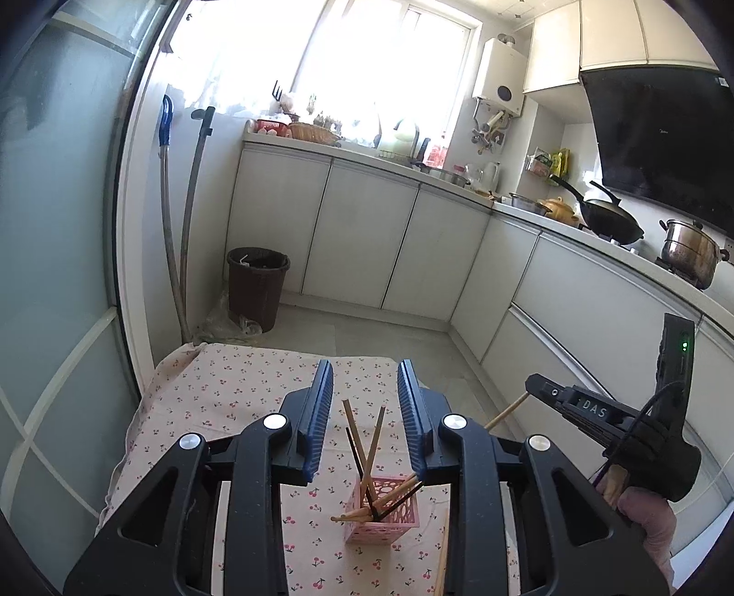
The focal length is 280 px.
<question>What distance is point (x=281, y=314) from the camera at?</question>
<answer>About 128.1 cm from the camera.</answer>
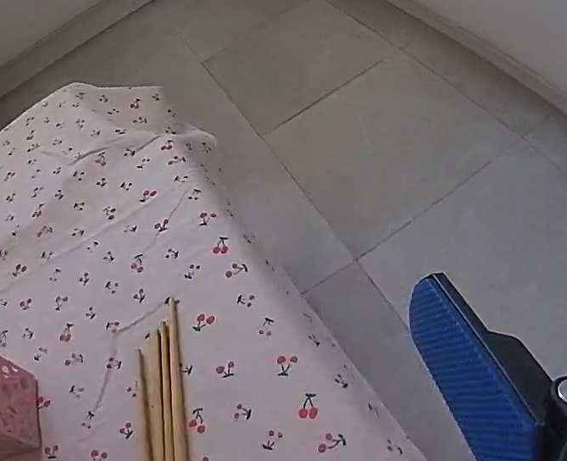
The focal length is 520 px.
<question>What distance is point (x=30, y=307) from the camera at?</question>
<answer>About 43.7 cm from the camera.</answer>
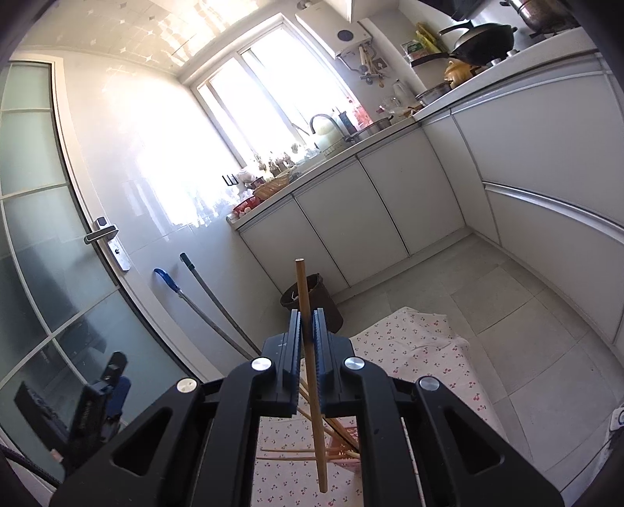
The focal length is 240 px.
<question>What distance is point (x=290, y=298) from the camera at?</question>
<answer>About 130.9 cm from the camera.</answer>
